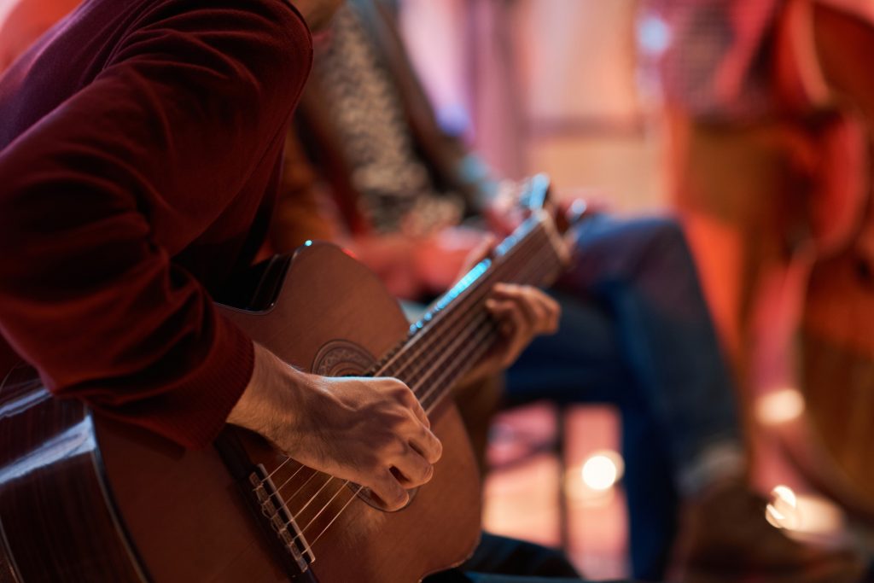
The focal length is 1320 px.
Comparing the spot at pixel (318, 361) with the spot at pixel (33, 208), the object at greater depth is the spot at pixel (318, 361).
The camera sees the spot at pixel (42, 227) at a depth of 37 in.
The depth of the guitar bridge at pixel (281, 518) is 42 in.
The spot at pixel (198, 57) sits 40 in from the camera.
